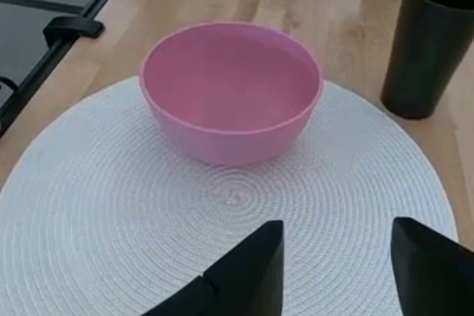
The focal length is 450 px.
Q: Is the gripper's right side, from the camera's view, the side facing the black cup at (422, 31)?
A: yes
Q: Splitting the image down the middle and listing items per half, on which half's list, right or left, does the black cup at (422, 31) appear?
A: right
